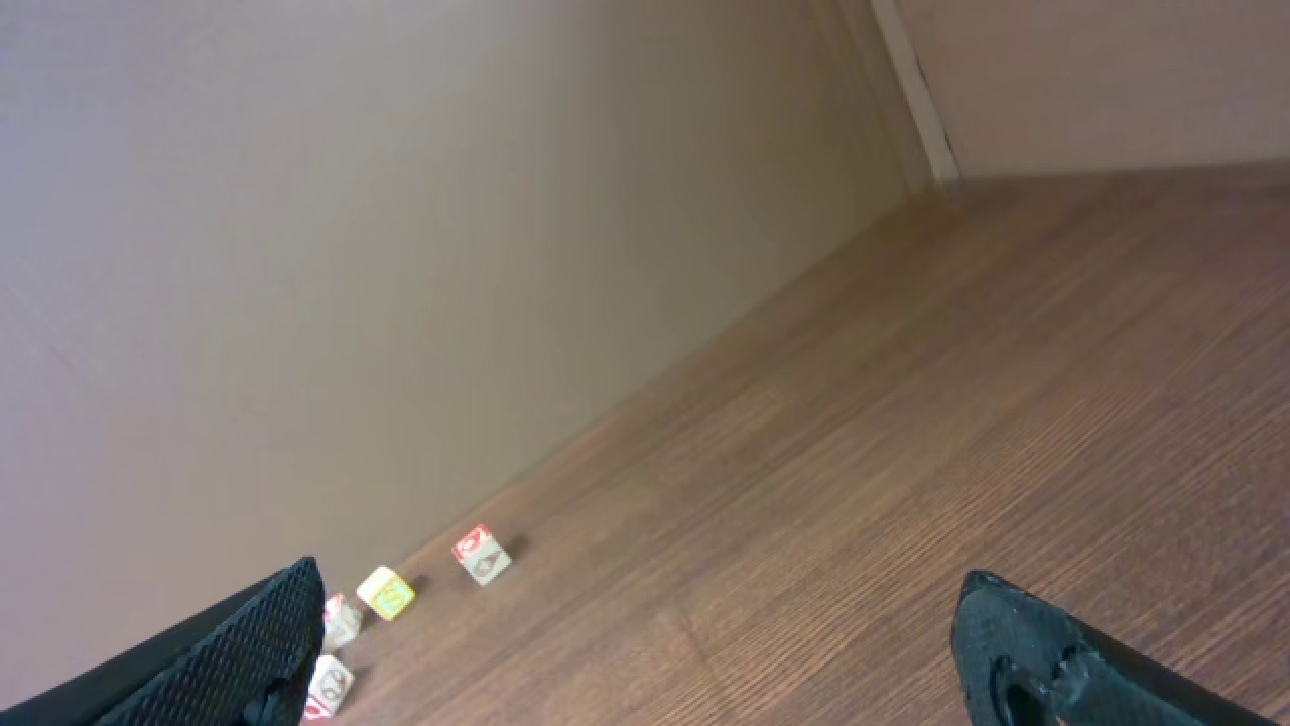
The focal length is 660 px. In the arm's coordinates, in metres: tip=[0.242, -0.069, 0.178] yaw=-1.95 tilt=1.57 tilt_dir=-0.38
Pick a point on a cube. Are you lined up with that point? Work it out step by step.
Cube: pixel (480, 555)
Spot straight below the gripper: below the picture
Offset right in the picture ≈ -0.243 m
Offset up in the picture ≈ 0.319 m
Picture right, in the arm's axes = (cos(yaw), sin(yaw)) = (cos(-1.95), sin(-1.95)) = (-0.370, -0.929)
Picture up, in the arm's axes = (-sin(yaw), cos(yaw)) = (0.929, -0.370)
Move = offset right * picture right + offset up * picture up = -0.243 * (-0.370, -0.929) + 0.319 * (0.929, -0.370) = (0.386, 0.108) m
Goal = tip + move = (0.242, -0.069) + (0.386, 0.108) = (0.628, 0.039) m
Length of the move = sqrt(0.386^2 + 0.108^2) = 0.401 m
Lined up (within 0.02 m)? 0.401 >= 0.02, so no
